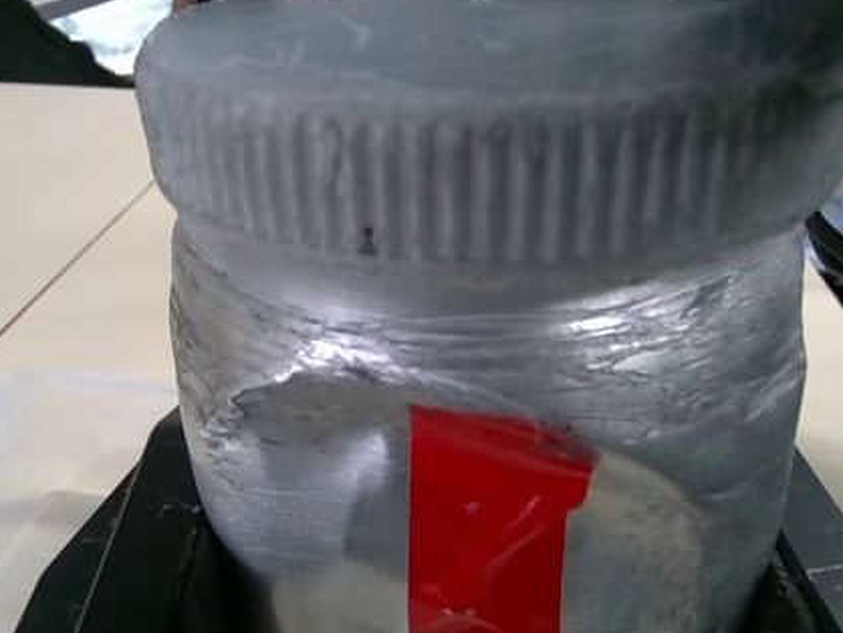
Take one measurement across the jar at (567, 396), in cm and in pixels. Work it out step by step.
True size ≈ 4.8 cm
Opposite edges: (180, 396), (799, 396)
Apparent size = 799 − 180 = 619 px
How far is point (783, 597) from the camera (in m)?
0.061
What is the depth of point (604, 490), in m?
0.055
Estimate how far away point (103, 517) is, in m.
0.068
